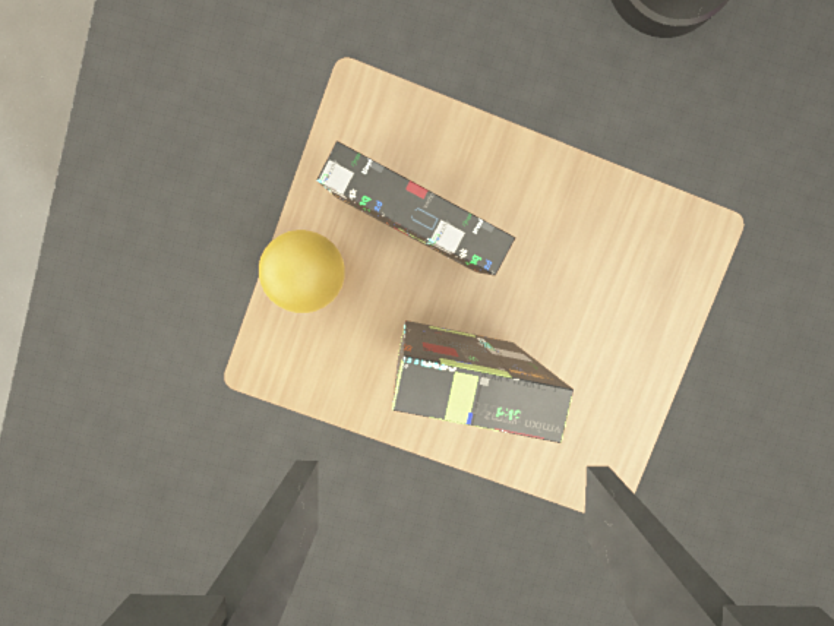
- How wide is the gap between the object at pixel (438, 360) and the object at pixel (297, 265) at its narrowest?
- 2.0 in.
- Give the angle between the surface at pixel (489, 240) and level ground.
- 0°.
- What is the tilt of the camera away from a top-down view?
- 6°.
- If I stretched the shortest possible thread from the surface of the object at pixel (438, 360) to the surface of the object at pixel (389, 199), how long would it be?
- 1.8 in.
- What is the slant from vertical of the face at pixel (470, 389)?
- 90°.
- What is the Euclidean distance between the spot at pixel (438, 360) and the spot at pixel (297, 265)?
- 4.7 in.
